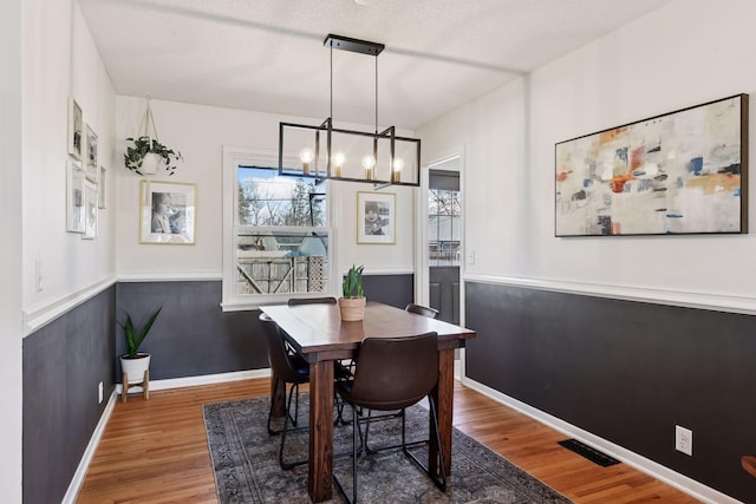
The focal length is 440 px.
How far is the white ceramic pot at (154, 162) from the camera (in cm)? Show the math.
Edges: (140, 166), (165, 166)
True size ≈ 20.7 cm
Size in pixels = 165 - 140 = 25 px
Distance = focal length * true size / size in pixels = 440 * 20.7 / 25 = 364.3 cm
